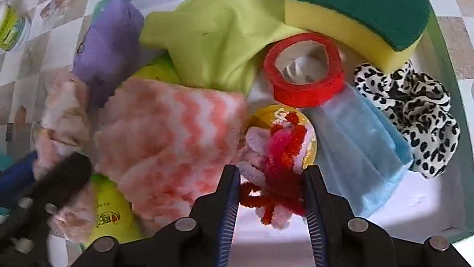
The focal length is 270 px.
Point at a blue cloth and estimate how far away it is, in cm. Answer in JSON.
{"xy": [363, 159], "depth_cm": 12.9}
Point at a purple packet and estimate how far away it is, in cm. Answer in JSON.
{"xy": [107, 50], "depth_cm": 18.3}
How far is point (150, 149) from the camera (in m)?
0.159
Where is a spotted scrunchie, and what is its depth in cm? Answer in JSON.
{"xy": [417, 103], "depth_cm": 15.5}
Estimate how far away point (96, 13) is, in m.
0.218
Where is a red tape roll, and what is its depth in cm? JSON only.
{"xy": [306, 95], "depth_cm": 16.7}
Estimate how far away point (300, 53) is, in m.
0.196
